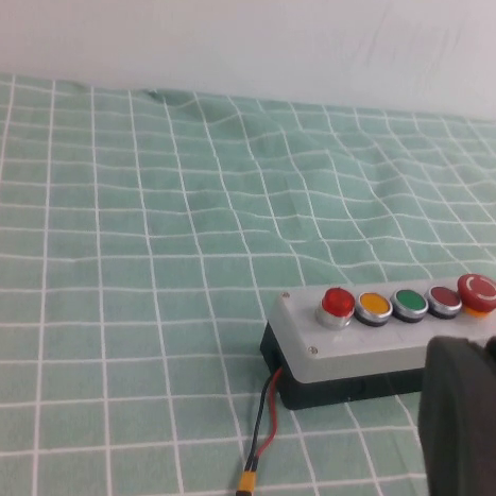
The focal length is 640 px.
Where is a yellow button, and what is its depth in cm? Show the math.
Pixel: (372, 302)
Endpoints: (361, 303), (389, 303)
Size in the image = 389 - 361 = 28 px
True size ≈ 2.3 cm
Distance from the camera = focal length × true size / size in the image = 640 × 2.3 / 28 = 52.6 cm
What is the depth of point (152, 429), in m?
0.471
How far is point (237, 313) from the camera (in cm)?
57.3
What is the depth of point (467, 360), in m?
0.104
